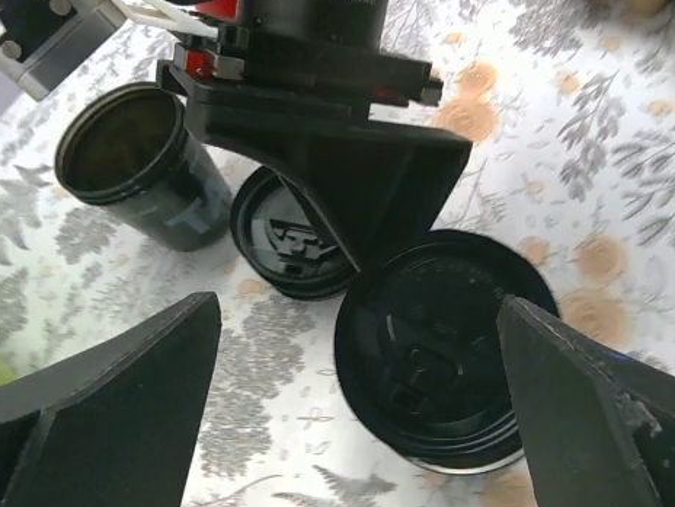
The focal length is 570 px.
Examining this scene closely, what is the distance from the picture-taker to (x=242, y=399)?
365 millimetres

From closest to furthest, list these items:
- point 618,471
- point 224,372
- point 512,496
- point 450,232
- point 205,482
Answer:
point 618,471 < point 450,232 < point 512,496 < point 205,482 < point 224,372

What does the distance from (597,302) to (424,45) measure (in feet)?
0.83

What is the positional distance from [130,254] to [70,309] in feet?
0.20

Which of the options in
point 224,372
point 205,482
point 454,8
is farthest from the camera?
point 454,8

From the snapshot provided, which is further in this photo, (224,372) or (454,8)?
(454,8)

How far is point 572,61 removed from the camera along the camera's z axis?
406mm

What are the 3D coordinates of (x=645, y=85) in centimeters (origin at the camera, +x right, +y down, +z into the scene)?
(21.2, -11.6, 37.8)

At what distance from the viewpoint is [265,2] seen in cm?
19.6

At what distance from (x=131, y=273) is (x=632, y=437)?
416 mm

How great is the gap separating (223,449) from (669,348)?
0.26 m

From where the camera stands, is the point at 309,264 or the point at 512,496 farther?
the point at 309,264

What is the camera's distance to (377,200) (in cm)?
21.8

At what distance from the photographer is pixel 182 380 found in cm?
12.5

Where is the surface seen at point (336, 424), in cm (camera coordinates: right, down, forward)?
(0.0, 10.0, 33.8)

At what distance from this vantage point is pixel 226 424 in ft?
1.18

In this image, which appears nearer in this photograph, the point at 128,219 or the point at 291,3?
the point at 291,3

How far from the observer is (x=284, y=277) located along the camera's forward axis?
13.98 inches

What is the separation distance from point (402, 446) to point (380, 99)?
13.2 cm

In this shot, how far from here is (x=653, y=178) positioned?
13.60 inches

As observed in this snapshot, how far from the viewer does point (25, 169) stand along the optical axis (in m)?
0.54

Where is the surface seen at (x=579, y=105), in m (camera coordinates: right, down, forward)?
(0.169, -0.103, 0.387)

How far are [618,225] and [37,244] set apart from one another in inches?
17.80
